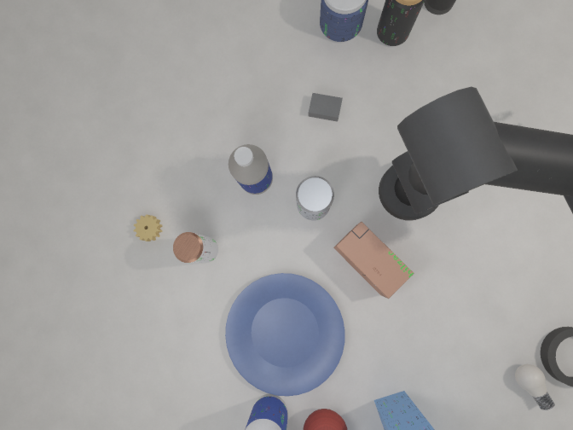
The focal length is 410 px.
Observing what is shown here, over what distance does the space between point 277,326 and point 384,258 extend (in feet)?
0.804

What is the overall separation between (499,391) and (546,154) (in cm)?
52.8

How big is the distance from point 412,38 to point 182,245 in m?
0.623

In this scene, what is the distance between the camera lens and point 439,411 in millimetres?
779

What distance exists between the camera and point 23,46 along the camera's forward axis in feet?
2.961

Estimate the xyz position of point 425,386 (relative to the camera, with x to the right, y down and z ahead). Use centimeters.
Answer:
(25.9, 32.1, 78.5)

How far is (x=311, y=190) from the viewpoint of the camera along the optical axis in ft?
2.340

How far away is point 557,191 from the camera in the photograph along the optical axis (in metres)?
0.469

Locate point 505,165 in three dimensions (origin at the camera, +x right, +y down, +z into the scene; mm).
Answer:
(214, -48, 415)

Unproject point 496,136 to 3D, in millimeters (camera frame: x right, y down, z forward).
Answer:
(210, -79, 425)

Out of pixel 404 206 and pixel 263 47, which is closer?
pixel 404 206

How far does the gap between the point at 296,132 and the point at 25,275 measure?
2.089 feet

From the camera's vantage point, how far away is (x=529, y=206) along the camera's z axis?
0.815 m

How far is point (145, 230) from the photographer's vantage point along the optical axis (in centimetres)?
82.1

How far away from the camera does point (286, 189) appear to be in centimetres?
83.9

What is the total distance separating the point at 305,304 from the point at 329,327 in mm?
62

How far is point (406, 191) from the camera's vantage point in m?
0.687

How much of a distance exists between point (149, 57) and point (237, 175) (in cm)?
38.7

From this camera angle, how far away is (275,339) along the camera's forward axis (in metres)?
0.802
